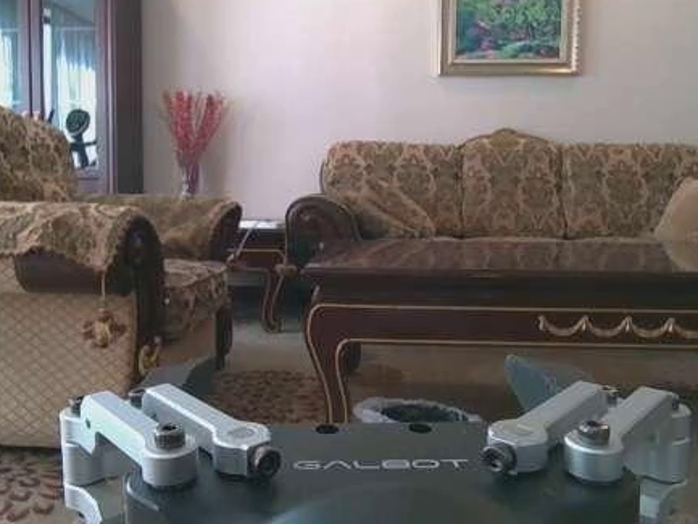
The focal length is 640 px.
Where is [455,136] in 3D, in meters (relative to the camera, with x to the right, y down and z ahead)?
(0.610, -0.726, 3.647)

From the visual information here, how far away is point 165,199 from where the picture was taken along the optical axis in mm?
2253

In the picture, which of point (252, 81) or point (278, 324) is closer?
point (278, 324)

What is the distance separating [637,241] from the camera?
3154 mm

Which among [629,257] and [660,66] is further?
[660,66]

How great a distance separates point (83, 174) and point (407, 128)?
182.4cm

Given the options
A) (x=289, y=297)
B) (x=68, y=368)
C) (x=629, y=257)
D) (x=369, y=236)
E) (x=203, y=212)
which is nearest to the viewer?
(x=68, y=368)

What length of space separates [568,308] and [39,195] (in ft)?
5.206

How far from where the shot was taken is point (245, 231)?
293.1cm

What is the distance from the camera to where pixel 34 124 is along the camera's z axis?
2155mm

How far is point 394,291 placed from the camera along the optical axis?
1.643 metres

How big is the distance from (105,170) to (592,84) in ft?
9.028

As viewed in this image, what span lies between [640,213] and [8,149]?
289.3 centimetres

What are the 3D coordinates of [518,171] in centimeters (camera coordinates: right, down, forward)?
(89.1, -47.9, 336.2)

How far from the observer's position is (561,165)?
3377 millimetres

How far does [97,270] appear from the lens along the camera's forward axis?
54.15 inches

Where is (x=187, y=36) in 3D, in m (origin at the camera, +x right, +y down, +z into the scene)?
(-0.957, -1.338, 3.652)

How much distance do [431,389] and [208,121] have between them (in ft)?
7.116

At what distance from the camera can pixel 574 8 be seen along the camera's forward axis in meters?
3.510

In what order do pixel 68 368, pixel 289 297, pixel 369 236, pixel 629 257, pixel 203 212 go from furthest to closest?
1. pixel 289 297
2. pixel 369 236
3. pixel 203 212
4. pixel 629 257
5. pixel 68 368

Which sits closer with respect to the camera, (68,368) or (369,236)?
(68,368)

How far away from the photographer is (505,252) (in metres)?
2.051

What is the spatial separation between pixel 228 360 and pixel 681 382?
1697 mm
